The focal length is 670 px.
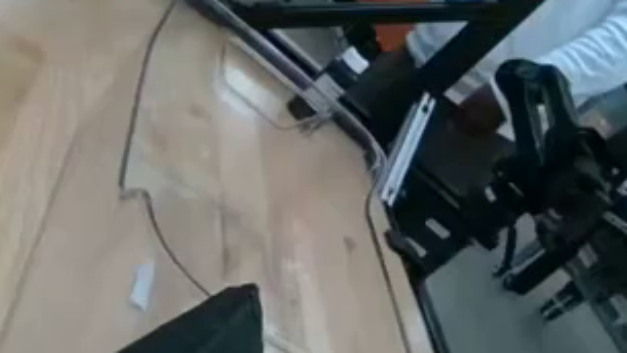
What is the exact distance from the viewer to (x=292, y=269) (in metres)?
0.469

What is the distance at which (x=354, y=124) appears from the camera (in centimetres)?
80.2

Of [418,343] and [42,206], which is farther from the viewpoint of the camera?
[418,343]

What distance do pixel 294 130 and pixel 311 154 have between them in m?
0.032

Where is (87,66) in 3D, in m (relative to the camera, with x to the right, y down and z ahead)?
(-0.147, -0.072, 0.456)

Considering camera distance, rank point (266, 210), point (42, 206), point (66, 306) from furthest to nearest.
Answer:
point (266, 210) > point (42, 206) > point (66, 306)

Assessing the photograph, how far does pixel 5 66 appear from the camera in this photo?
0.388m

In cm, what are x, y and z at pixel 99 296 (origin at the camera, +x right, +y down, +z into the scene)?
(-9.7, 5.5, 31.6)

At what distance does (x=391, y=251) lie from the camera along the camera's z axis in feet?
2.104

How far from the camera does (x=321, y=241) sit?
541mm

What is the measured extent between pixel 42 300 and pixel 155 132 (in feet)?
0.621

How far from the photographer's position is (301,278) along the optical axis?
18.49 inches

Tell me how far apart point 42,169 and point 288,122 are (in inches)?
13.66

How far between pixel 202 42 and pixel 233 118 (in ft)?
0.356

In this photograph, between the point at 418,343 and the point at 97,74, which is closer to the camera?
the point at 97,74

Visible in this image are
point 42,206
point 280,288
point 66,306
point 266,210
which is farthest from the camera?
point 266,210

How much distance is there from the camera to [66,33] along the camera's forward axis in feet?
1.527

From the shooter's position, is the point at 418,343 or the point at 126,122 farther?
the point at 418,343

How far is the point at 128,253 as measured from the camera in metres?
0.352

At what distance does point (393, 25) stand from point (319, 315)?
16.95 inches

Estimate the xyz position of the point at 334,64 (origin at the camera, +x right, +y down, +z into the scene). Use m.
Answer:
(0.024, -0.118, 0.704)

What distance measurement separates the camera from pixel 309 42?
2.815 feet

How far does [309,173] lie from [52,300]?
1.137ft
